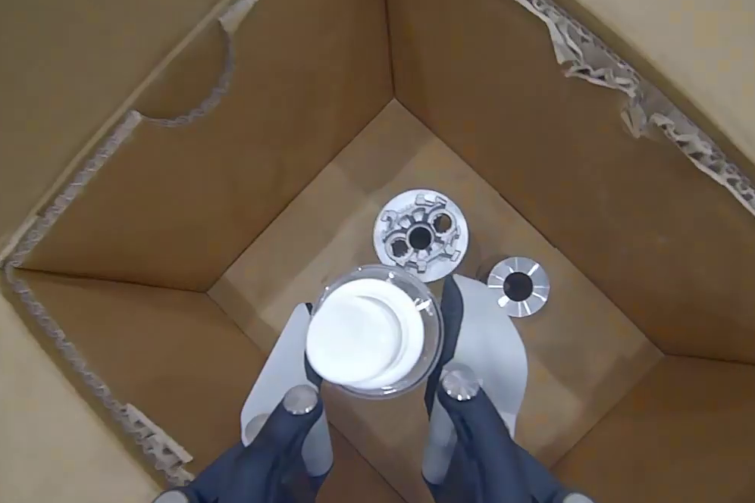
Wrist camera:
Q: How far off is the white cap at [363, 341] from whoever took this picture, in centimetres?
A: 9.6cm
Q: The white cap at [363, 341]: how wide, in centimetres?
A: 3.0cm
